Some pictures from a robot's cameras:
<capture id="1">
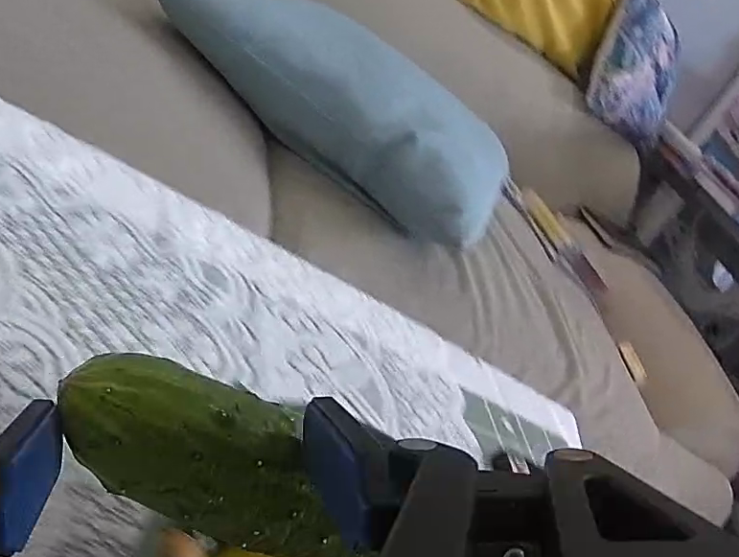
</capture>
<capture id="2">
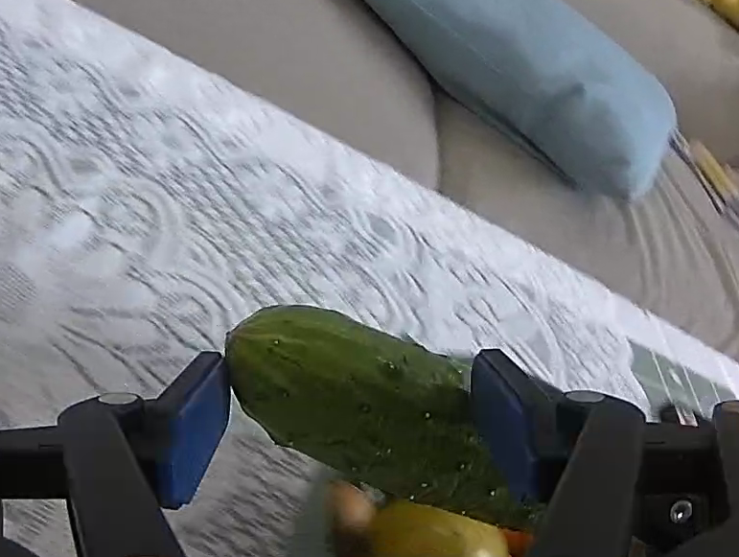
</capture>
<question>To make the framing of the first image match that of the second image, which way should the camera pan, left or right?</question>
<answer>Left.</answer>
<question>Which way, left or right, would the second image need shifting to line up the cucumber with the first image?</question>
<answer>Left.</answer>
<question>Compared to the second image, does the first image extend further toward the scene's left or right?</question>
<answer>Right.</answer>
